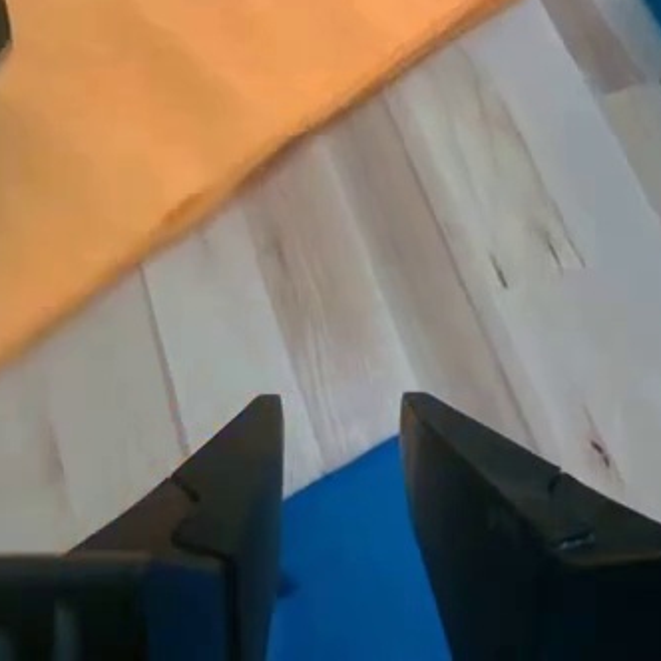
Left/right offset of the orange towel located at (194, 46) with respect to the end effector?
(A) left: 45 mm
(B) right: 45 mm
A
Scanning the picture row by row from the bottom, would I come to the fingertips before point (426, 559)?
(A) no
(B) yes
A
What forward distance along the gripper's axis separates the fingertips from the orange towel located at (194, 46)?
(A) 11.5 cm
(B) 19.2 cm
B
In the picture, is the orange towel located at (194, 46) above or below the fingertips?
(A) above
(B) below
A
